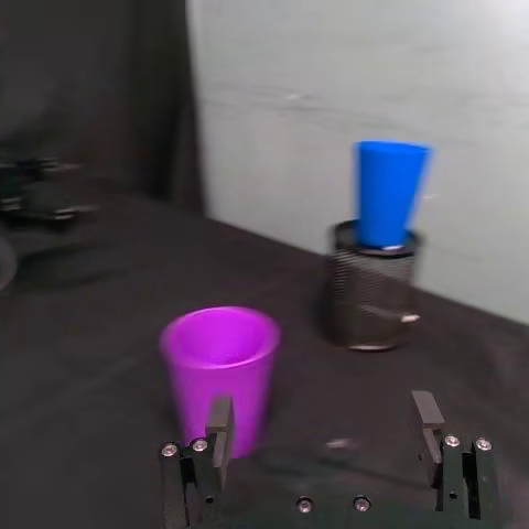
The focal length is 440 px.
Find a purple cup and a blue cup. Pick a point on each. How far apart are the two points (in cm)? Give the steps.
Purple cup: at (218, 349), depth: about 29.8 cm
Blue cup: at (390, 165), depth: about 33.9 cm
Difference in the image plane: about 18.6 cm
Depth difference = 33.9 - 29.8 = 4.1 cm
Straight-line distance = sqrt(difference in the image plane^2 + depth difference^2) = sqrt(18.6^2 + 4.1^2) = 19.0 cm
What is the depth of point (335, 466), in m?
0.28
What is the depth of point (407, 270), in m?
0.37
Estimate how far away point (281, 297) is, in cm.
47.9
